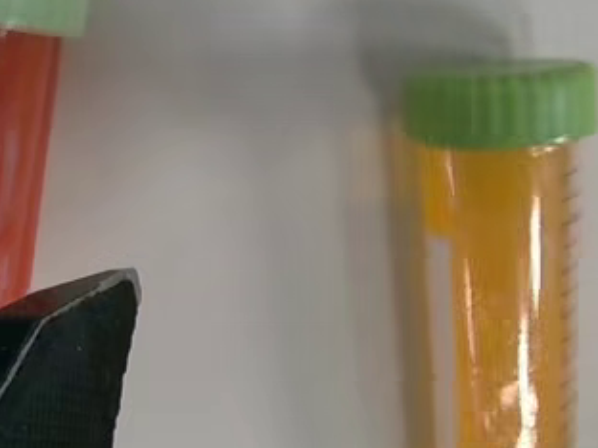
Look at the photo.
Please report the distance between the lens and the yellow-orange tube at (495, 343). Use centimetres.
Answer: Close to 13.9 centimetres.
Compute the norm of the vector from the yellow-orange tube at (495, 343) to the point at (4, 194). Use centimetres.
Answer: Around 8.9 centimetres.
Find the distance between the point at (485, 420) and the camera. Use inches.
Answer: It's about 5.6 inches away.
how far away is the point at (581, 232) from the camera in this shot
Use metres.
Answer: The point at (581, 232) sits about 0.154 metres away.
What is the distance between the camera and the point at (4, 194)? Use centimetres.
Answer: About 12.4 centimetres from the camera.
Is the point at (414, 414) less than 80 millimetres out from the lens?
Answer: No
